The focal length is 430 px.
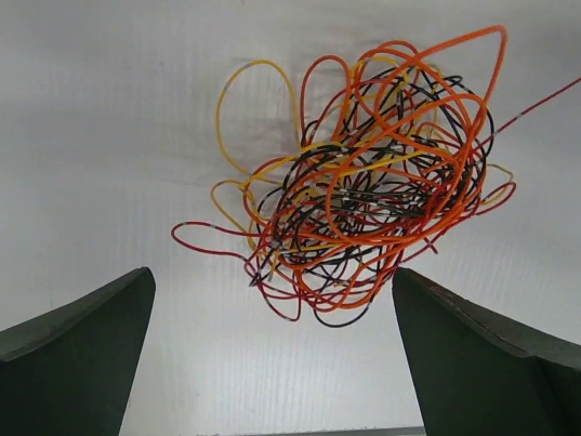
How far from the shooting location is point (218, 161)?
0.224 m

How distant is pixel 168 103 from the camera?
0.210 meters

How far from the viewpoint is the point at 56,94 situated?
199 mm

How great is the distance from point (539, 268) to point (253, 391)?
0.205 m

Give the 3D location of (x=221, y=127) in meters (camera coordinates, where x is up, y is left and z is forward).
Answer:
(0.047, 0.036, 0.219)

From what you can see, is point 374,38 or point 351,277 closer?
point 374,38

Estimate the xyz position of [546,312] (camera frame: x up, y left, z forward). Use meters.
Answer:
(-0.066, -0.178, 0.297)

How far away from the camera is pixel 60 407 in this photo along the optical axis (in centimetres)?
8.4

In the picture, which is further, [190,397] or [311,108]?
[190,397]

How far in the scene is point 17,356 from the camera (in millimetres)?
72

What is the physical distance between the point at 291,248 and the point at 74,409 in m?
0.131

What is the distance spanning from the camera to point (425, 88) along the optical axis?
0.752 ft

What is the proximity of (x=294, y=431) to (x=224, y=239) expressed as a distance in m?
0.149

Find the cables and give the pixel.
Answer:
[372,189]

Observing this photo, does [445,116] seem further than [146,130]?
Yes

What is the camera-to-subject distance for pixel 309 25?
212mm

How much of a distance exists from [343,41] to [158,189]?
12.2cm

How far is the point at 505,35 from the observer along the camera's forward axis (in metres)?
0.233
